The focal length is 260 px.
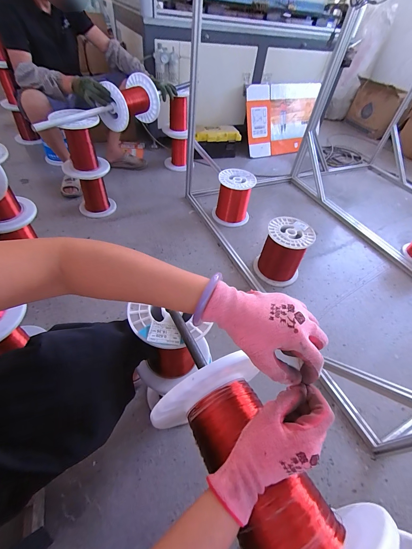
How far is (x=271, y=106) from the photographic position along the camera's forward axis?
1.88m

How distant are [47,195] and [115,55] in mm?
858

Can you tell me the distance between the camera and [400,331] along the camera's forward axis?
3.434 feet

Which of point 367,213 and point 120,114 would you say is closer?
point 120,114

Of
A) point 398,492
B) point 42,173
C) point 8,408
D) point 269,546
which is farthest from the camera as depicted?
point 42,173

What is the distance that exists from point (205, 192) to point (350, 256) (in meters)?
0.90

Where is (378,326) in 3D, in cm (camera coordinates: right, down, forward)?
(71.0, 21.3, 105.3)

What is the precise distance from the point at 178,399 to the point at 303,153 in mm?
1908

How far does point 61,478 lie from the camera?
0.65 m

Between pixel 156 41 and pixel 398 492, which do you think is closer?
pixel 398 492

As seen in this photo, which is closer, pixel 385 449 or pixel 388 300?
pixel 385 449

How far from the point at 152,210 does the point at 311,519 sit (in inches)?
54.61

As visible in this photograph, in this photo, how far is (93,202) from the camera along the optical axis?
131.9 cm

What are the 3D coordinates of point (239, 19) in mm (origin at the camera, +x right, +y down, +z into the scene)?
(205, -1570, 1569)

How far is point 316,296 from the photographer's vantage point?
114.1 cm

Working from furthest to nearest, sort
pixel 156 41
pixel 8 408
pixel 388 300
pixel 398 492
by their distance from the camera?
pixel 156 41
pixel 388 300
pixel 398 492
pixel 8 408

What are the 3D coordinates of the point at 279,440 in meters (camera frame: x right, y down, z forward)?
(0.075, 0.171, 0.262)

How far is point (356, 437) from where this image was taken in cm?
78.0

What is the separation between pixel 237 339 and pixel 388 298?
119.3cm

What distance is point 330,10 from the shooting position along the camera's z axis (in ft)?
5.98

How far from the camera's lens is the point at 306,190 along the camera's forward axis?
166.9cm

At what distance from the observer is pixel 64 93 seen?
119.5 cm

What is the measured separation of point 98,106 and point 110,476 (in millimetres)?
1389
